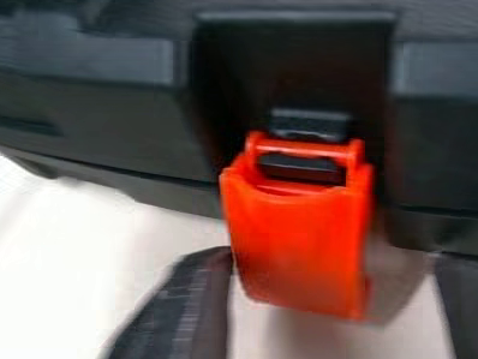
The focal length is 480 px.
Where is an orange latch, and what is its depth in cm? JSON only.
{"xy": [298, 231], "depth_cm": 9.2}
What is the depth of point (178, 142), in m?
0.094
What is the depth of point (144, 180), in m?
0.114
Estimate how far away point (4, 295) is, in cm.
14.9
